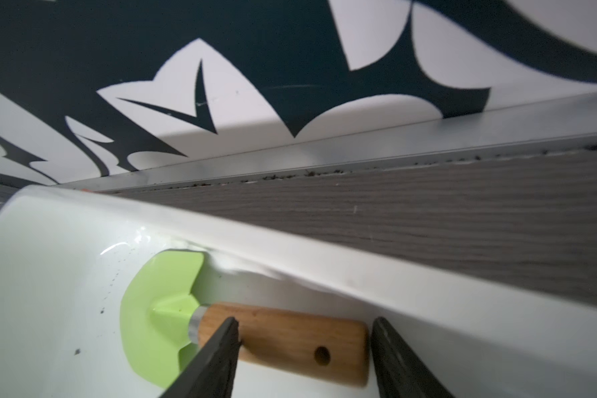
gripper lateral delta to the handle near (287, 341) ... left: 0.008 m
